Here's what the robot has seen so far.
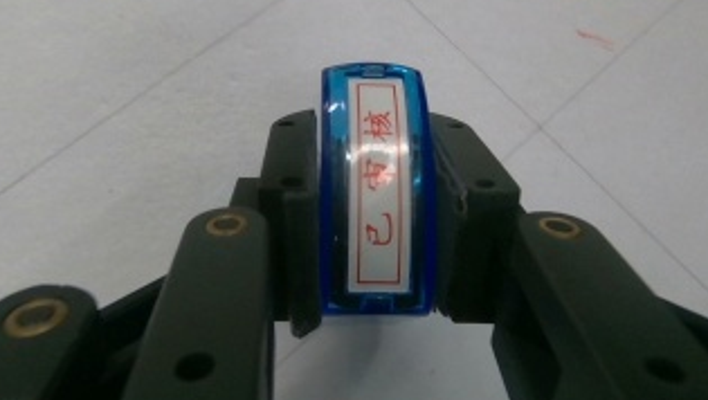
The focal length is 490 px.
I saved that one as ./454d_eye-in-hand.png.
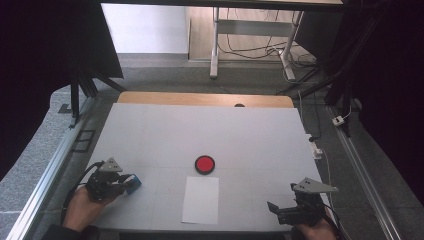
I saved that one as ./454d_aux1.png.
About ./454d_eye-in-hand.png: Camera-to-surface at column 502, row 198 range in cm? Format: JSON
{"estimate_cm": 8.2}

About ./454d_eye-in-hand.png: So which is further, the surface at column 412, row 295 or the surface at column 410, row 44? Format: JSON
{"estimate": "surface at column 410, row 44"}

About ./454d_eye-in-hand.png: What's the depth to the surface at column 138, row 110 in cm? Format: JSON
{"estimate_cm": 15.1}

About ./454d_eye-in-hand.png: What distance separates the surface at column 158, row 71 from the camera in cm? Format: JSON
{"estimate_cm": 15.5}

